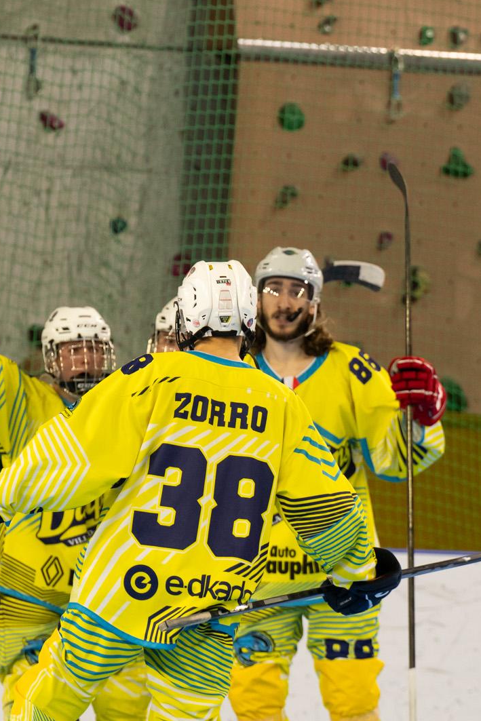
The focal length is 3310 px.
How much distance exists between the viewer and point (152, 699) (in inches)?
232

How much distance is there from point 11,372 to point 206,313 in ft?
6.24

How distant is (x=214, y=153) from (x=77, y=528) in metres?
6.46

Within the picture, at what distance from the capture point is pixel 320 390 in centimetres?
787

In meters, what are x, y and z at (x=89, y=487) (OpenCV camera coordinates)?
(-0.26, 0.22, 5.77)

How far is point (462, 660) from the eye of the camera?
35.0 feet

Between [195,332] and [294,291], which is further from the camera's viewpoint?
[294,291]

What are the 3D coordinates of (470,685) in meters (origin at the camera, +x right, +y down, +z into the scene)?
(0.74, 1.05, 10.64)

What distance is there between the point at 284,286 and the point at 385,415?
396 millimetres

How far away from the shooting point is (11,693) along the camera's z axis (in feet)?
25.6

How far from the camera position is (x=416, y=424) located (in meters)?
8.01

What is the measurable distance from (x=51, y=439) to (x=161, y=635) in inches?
15.7

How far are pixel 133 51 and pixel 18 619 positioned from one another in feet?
21.2

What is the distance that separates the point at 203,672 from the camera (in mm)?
5861

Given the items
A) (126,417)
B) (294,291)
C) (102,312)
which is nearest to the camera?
(126,417)

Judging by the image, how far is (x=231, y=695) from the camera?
7.94m

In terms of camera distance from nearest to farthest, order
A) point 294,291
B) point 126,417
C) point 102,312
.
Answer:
point 126,417 < point 294,291 < point 102,312

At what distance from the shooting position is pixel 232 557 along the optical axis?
5.80m

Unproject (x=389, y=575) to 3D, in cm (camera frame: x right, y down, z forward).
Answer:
(29, 43, 655)

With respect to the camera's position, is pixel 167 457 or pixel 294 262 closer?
pixel 167 457

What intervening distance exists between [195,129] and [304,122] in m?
0.48

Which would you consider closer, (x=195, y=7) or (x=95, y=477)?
(x=95, y=477)

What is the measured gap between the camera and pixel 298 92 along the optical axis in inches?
558
